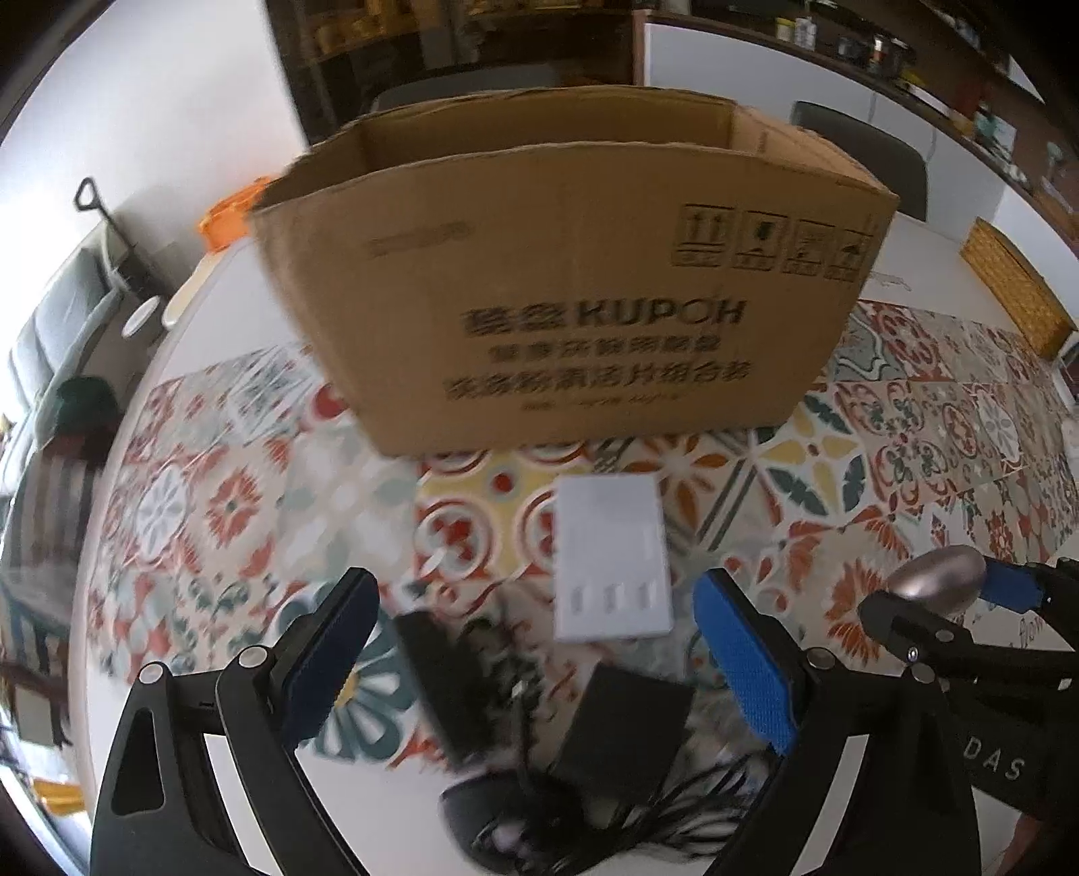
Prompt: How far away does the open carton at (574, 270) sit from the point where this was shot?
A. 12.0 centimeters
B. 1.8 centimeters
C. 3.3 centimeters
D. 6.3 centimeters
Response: A.

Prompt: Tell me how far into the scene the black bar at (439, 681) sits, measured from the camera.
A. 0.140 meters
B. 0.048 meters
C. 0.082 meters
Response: A.

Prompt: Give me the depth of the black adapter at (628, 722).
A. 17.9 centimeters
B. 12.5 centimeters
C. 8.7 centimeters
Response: B.

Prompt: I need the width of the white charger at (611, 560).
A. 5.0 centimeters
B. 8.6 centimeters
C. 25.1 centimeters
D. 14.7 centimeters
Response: A.

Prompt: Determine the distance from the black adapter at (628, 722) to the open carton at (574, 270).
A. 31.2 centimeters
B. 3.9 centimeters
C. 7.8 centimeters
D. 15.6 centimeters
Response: D.

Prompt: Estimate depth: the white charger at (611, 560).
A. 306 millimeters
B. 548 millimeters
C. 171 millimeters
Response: C.

